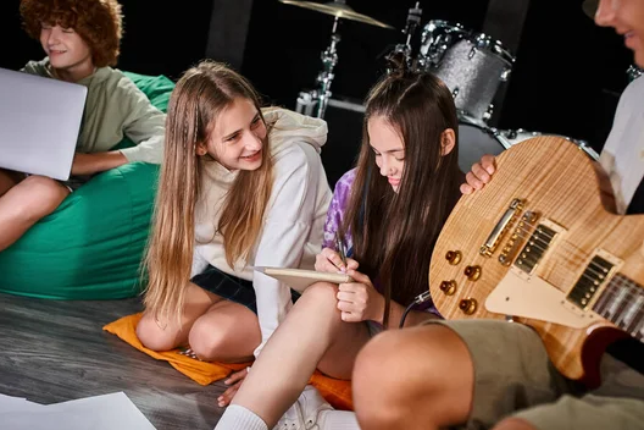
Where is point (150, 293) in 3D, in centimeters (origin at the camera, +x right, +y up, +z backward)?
(-51, -24, -220)

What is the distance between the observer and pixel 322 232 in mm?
2269

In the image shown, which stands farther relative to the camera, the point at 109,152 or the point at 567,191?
the point at 109,152

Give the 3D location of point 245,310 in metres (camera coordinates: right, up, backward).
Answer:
(-0.23, -0.29, -2.25)

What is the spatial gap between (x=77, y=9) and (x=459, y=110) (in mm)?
2675

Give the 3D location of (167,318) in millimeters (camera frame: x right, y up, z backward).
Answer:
(-459, -307, -2187)

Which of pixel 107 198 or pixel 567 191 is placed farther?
pixel 107 198

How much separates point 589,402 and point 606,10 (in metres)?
0.63

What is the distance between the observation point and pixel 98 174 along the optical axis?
2.66m

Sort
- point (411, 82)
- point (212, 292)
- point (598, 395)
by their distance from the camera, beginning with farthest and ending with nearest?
point (212, 292)
point (411, 82)
point (598, 395)

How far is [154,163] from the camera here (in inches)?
108

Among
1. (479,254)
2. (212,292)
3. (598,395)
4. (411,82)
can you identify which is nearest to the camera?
(598,395)

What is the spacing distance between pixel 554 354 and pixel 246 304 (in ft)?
4.05

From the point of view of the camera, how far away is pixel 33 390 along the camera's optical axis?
6.20ft

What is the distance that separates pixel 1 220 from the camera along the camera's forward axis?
2.37 meters

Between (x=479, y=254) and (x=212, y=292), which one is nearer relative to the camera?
(x=479, y=254)

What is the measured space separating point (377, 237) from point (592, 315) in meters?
0.79

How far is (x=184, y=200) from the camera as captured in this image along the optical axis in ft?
6.90

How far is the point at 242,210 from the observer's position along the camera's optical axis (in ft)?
6.95

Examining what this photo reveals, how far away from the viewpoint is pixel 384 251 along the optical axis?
1841 millimetres

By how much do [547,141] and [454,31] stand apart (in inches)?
140

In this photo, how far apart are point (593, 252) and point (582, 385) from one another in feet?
0.74

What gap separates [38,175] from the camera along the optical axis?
243 cm
